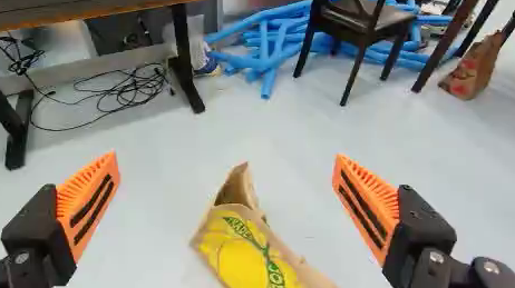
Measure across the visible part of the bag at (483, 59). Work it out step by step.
Actual span ≈ 43.0 cm
Opposite edges: (453, 95), (503, 38)
Span in pixels = sqrt((503 - 453)^2 + (95 - 38)^2) = 76 px
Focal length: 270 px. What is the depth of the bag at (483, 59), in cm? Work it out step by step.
Distance from the camera = focal length * actual span / span in pixels = 270 * 43.0 / 76 = 152.8 cm
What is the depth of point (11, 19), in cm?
87.4
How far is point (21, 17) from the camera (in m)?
0.888
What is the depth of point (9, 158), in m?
1.185
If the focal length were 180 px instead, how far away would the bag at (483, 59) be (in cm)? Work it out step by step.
Distance from the camera = focal length * actual span / span in pixels = 180 * 43.0 / 76 = 101.8 cm
